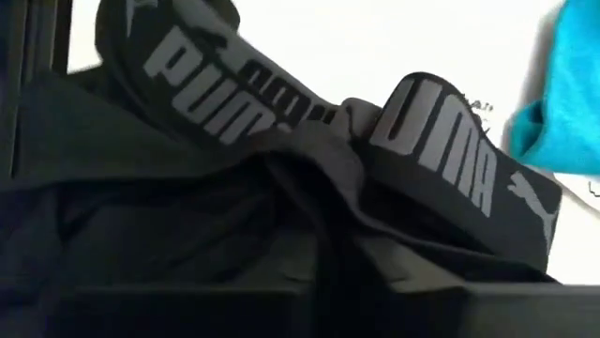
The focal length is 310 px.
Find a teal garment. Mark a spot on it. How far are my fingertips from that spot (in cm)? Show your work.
Where the fingertips would meet: at (327, 221), depth ≈ 10.9 cm
Teal garment: at (555, 135), depth ≈ 15.5 cm
Forward = object depth - fingertip depth = 15.5 - 10.9 = 4.6 cm
Right of the fingertips ≈ 12.2 cm
Down from the fingertips ≈ -3.6 cm
Distance = sqrt(forward^2 + right^2 + down^2) = sqrt(4.6^2 + 12.2^2 + (-3.6)^2) = 13.5 cm
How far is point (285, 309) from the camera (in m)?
0.04
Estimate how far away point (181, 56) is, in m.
0.11
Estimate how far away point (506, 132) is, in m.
0.16
